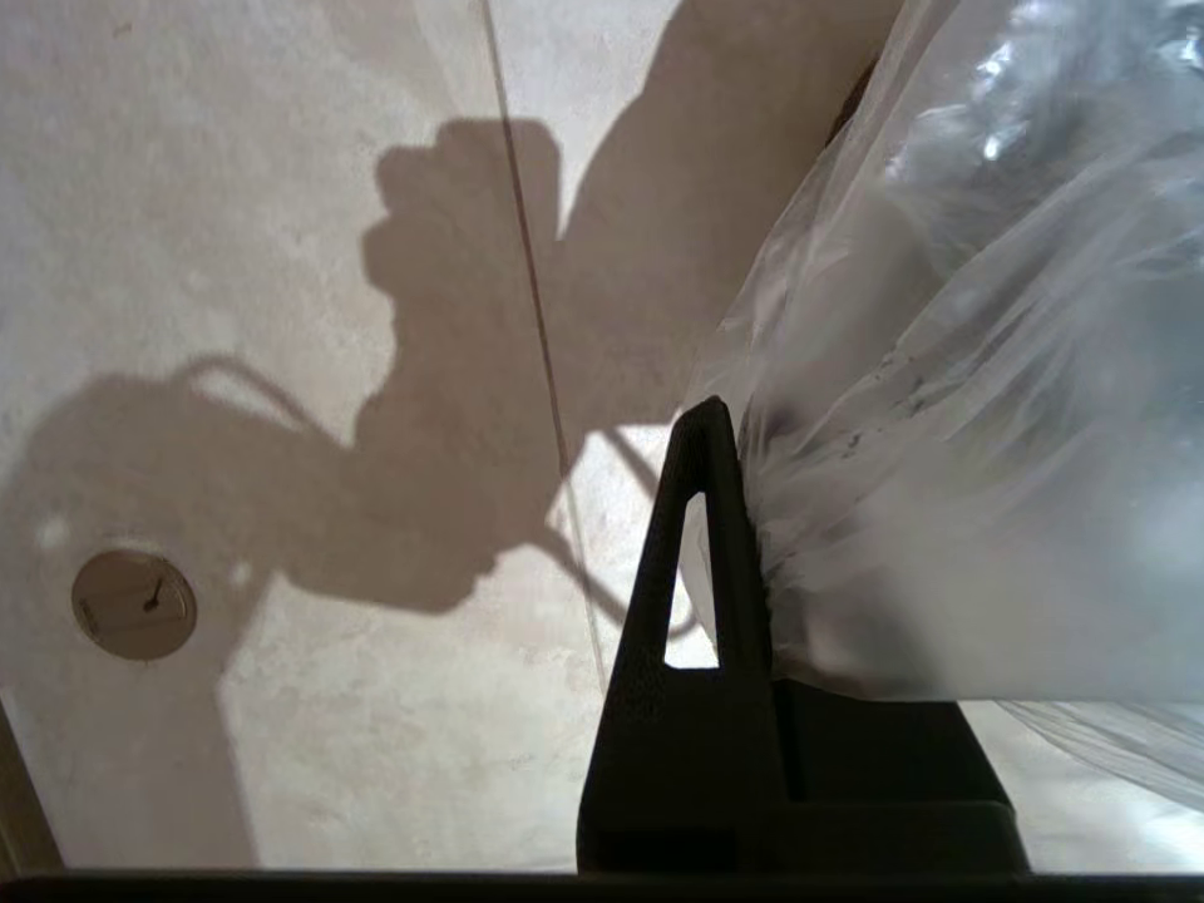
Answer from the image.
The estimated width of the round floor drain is 60 millimetres.
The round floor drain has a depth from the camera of 401 millimetres.
